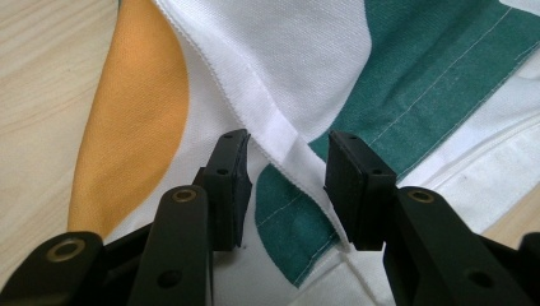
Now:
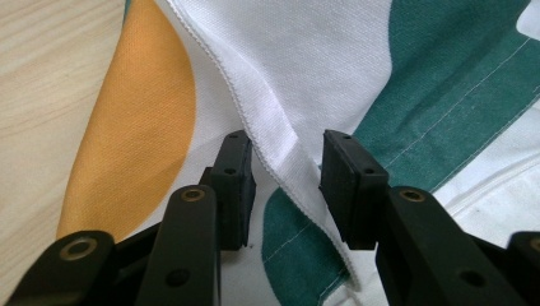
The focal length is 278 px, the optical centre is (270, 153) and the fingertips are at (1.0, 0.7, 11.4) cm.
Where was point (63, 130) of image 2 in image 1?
[69, 121]
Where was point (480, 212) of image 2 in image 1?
[468, 178]
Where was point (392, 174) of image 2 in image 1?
[381, 146]
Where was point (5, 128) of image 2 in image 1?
[15, 122]
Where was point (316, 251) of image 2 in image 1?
[308, 218]
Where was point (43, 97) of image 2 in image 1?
[49, 92]
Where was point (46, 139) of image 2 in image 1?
[54, 131]
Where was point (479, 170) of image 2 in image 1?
[466, 139]
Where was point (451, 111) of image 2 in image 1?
[436, 83]
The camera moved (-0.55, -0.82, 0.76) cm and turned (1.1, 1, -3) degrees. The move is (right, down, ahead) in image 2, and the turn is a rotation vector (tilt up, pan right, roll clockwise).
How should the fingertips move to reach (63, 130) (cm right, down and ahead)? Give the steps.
Match in image 1: (69, 121)
Lens distortion: small
With the camera's turn undone = (69, 121) rotated by (-1.1, -1, 3) degrees = (64, 115)
Disparity in y = 115 - 130 = -15 px
Pixels from centre = 115 - 153 = -38 px
Depth = (focal length · move down - pixels from centre · move ahead) / disparity = (278 · (-0.82) - (-38) · 0.76) / (-15) = (-227.96 - (-28.88)) / (-15) = -199.08 / (-15) = 13.3 cm
Right of the camera = (x - centre x) · depth / focal length = (63 - 270) · 13.3 / 278 = -9.9 cm
Down from the camera = (y - centre y) · depth / focal length = (130 - 153) · 13.3 / 278 = -1.1 cm
From the fingertips = (right, down, depth) - fingertips = (-9.9, -1.1, 13.3) - (1.0, 0.7, 11.4) = (-10.9, -1.8, 1.9) cm
Is that point where the fingertips would close? no
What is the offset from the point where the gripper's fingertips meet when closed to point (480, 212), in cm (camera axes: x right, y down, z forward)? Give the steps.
Match in image 1: (468, 178)
Lens distortion: small
With the camera's turn undone = (468, 178) rotated by (-1.1, -1, 3) degrees = (460, 193)
Disparity in x = 460 - 480 = -20 px
Pixels from centre = 460 - 270 = 190 px
Depth = (focal length · move right - pixels from centre · move ahead) / disparity = (278 · (-0.55) - 190 · 0.76) / (-20) = (-152.9 - 144.4) / (-20) = -297.3 / (-20) = 14.9 cm
Right of the camera ≈ 11.5 cm
Down from the camera ≈ 3.2 cm
From the fingertips = (right, down, depth) - fingertips = (11.5, 3.2, 14.9) - (1.0, 0.7, 11.4) = (10.5, 2.5, 3.5) cm
Is that point where the fingertips would close? no
